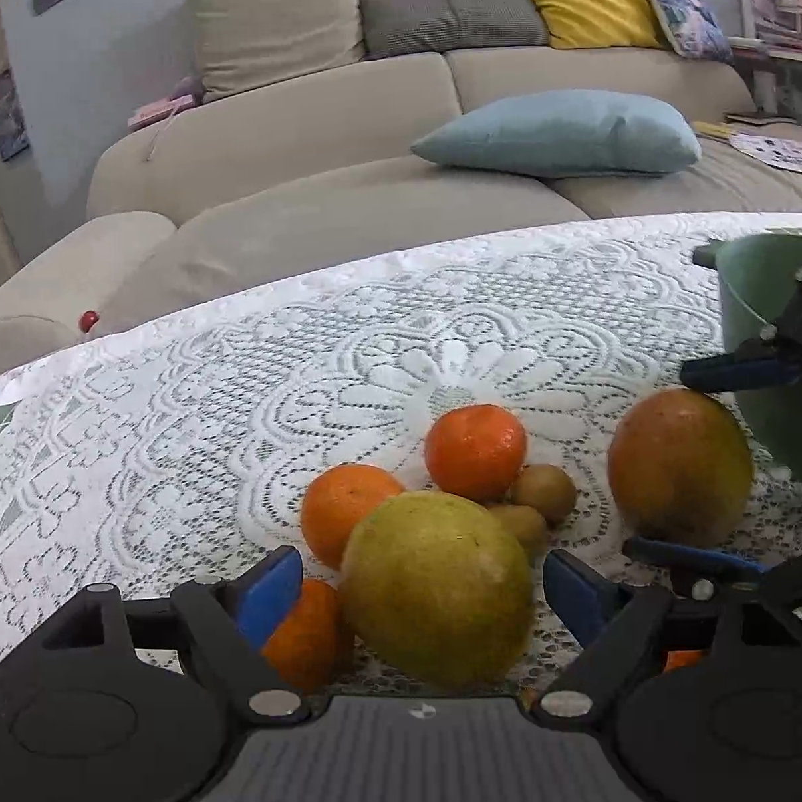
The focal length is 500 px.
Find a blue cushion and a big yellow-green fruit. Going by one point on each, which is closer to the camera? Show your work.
Blue cushion: pixel (561, 133), depth ≈ 61.5 cm
Big yellow-green fruit: pixel (436, 589), depth ≈ 13.0 cm
Compare the depths: 13.0 < 61.5
Closer: big yellow-green fruit
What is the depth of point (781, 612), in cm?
7.1
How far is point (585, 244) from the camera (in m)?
0.449
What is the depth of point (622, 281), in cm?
38.0
